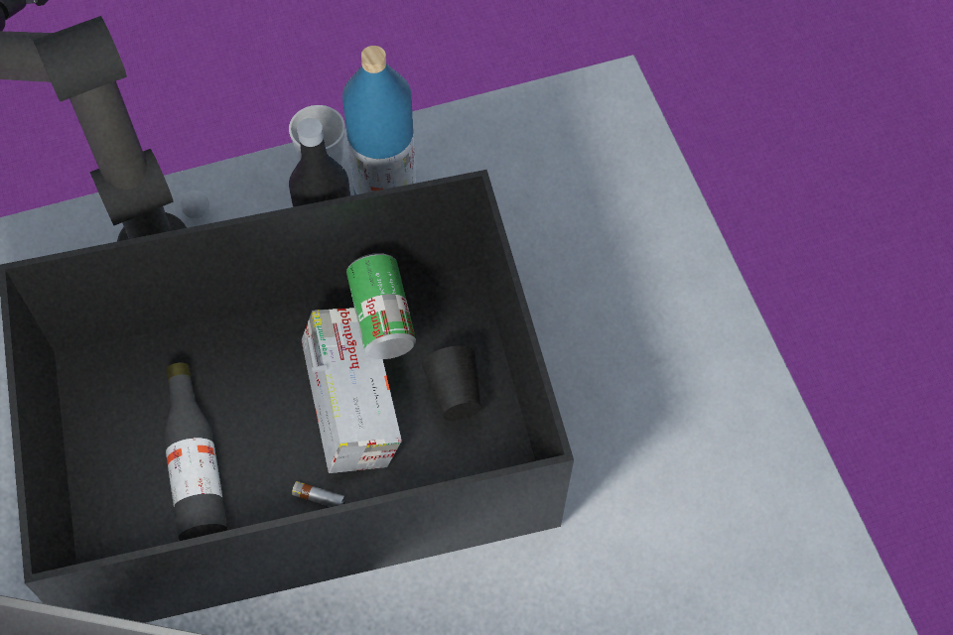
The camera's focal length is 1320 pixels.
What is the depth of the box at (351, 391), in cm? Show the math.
Real size: about 20.9 cm
Edge pixels: (334, 309), (367, 468)
Size in pixels = sqrt((367 - 334)^2 + (468 - 309)^2) = 162 px
Distance = focal length * real size / size in pixels = 1320 * 20.9 / 162 = 170.3 cm
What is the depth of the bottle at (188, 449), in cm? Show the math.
Real size: about 5.9 cm
Edge pixels: (165, 453), (214, 446)
Size in pixels = sqrt((214 - 165)^2 + (453 - 446)^2) = 49 px
Distance = focal length * real size / size in pixels = 1320 * 5.9 / 49 = 158.9 cm
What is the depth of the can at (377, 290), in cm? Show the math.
Real size: about 13.4 cm
Edge pixels: (369, 254), (393, 357)
Size in pixels = sqrt((393 - 369)^2 + (357 - 254)^2) = 106 px
Distance = focal length * real size / size in pixels = 1320 * 13.4 / 106 = 166.9 cm
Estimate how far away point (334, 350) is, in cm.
166.6
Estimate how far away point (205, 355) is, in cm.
176.1
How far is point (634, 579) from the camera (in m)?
1.62
